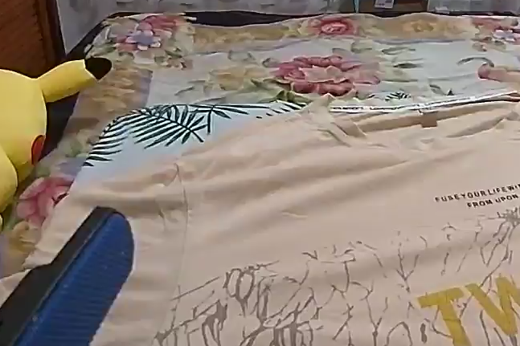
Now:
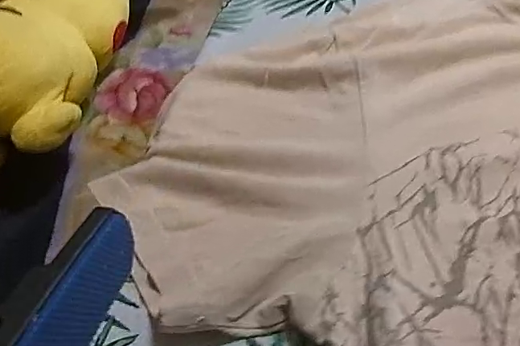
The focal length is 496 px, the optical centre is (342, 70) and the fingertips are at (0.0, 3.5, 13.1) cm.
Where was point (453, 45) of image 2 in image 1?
[278, 173]
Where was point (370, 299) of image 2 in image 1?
out of view
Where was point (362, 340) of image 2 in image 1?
out of view
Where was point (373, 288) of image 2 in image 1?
out of view
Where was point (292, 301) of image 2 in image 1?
out of view
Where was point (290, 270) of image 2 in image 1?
out of view
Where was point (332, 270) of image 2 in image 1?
out of view
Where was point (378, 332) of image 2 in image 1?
out of view
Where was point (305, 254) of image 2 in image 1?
out of view
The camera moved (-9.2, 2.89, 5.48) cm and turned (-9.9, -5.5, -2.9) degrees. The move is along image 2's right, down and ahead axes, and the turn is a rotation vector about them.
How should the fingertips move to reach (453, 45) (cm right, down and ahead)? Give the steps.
In image 1: (278, 173)
Lens distortion: small
Corrected for the turn = (278, 173) rotated by (9.9, 5.5, 2.9) degrees = (324, 83)
Shift in x = 324 - 453 = -129 px
Pixels from centre = 324 - 342 = -18 px
Depth = (focal length * move right - pixels from centre * move ahead) / shift = (496 * (-9.2) - (-18) * 5.48) / (-129) = (-4563.2 - (-98.64)) / (-129) = -4464.56 / (-129) = 34.6 cm
Right of the camera ≈ 7.9 cm
Down from the camera ≈ -1.8 cm
Offset = (right, down, depth) - fingertips = (7.9, -1.8, 34.6) - (0.0, 3.5, 13.1) = (7.9, -5.3, 21.5) cm
Between the fingers? no
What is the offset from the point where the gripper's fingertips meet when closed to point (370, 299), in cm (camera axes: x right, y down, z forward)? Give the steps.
In image 1: out of view, so can't triangulate
Depth by eye ≈ 17.9 cm
Right of the camera ≈ 1.1 cm
Down from the camera ≈ 9.0 cm
Offset = (right, down, depth) - fingertips = (1.1, 9.0, 17.9) - (0.0, 3.5, 13.1) = (1.1, 5.5, 4.8) cm
Between the fingers? no
